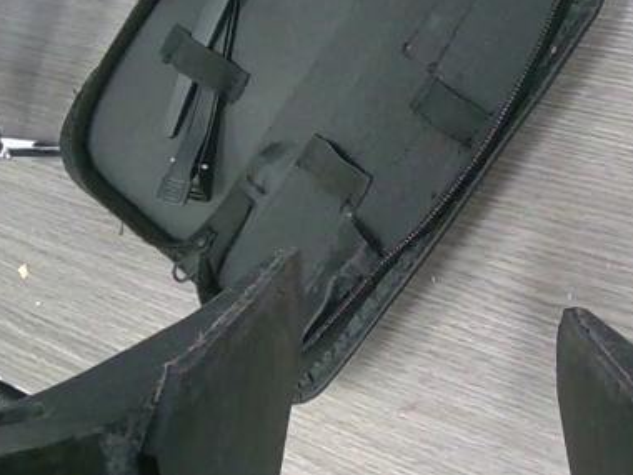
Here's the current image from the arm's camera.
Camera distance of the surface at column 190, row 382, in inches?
3.9
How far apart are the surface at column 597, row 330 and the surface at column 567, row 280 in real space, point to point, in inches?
6.3
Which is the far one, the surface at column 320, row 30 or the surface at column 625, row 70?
surface at column 320, row 30
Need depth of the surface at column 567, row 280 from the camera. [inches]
10.5
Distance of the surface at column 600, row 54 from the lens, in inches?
10.5
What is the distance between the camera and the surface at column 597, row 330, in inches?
4.5
